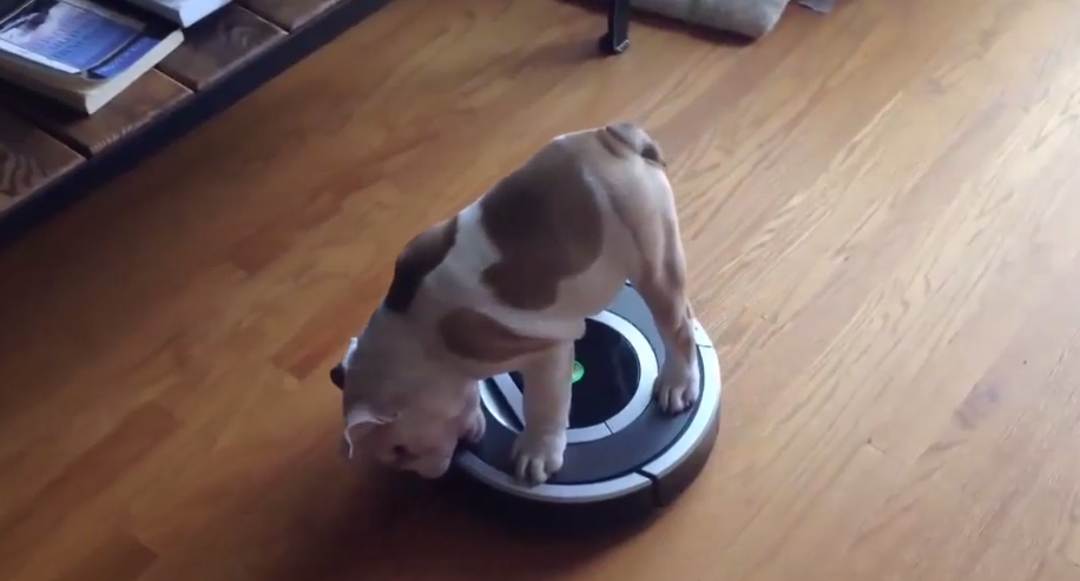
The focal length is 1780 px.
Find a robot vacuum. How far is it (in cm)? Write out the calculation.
Location: (600, 431)
Opposite edges: (478, 507), (716, 354)
Span in pixels = √((716 - 478)² + (507 - 354)²) = 283 px
Actual span ≈ 32.0 cm
Depth = focal length × actual span / span in pixels = 1780 × 32.0 / 283 = 201.3 cm
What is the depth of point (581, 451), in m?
1.992
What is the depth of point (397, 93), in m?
2.597
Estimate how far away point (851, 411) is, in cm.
212.7
